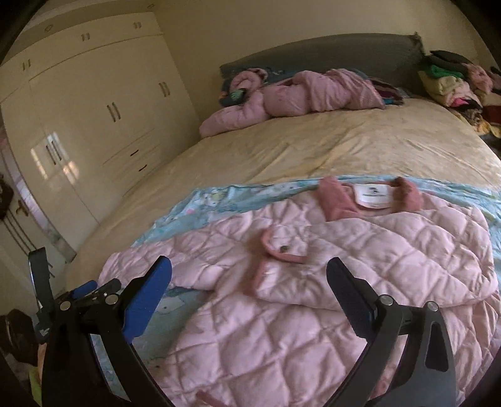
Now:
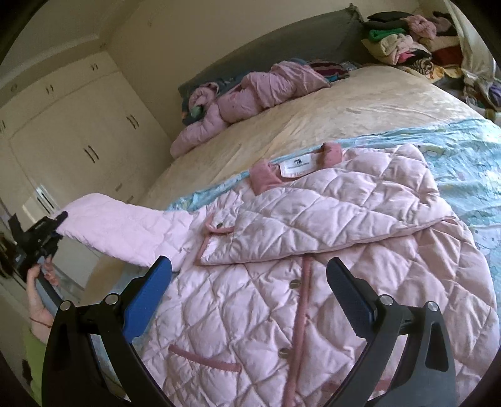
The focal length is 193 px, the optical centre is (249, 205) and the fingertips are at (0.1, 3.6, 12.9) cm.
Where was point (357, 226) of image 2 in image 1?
[442, 291]
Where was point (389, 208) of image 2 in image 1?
[464, 276]
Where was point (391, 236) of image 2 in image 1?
[460, 304]
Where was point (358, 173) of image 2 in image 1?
[442, 229]
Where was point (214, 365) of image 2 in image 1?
out of view
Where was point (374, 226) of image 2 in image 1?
[454, 294]
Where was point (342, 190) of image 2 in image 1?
[430, 245]
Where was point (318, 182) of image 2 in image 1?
[408, 229]
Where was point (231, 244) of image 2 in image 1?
[305, 282]
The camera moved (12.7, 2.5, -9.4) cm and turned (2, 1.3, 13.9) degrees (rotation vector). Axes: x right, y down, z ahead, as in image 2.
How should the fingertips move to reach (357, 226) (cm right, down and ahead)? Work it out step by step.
Match in image 1: (442, 291)
Lens distortion: too large to triangulate
Estimated depth ≈ 22.8 cm
Right of the camera ≈ 14.5 cm
Down from the camera ≈ 2.8 cm
Offset = (right, down, depth) - fingertips = (14.5, 2.8, 22.8) - (0.1, 3.6, 12.9) = (14.4, -0.8, 9.9) cm
Would closing now pinch that exact spot? no
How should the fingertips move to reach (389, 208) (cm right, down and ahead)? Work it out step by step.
Match in image 1: (464, 276)
Lens distortion: too large to triangulate
Estimated depth ≈ 22.1 cm
Right of the camera ≈ 20.0 cm
Down from the camera ≈ 0.4 cm
Offset = (right, down, depth) - fingertips = (20.0, 0.4, 22.1) - (0.1, 3.6, 12.9) = (19.9, -3.2, 9.2) cm
Would closing now pinch that exact spot? no
